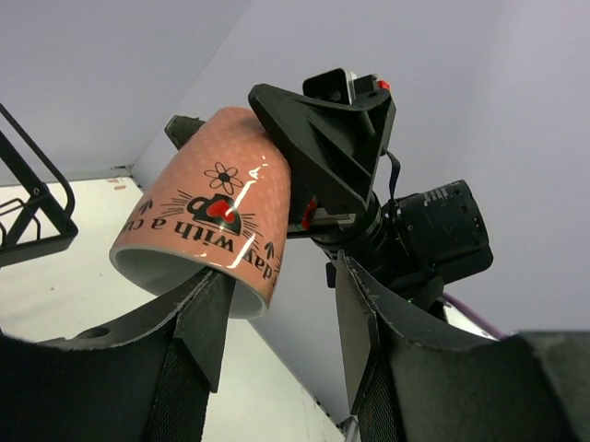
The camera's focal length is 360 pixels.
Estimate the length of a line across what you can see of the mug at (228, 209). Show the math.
Actual span: about 5.9 cm
Edge pixels: (151, 187), (287, 227)
Span in pixels = sqrt((287 - 151)^2 + (227 - 187)^2) = 142 px
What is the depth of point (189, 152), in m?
0.152
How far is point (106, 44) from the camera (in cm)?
51.5
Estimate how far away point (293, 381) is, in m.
0.711
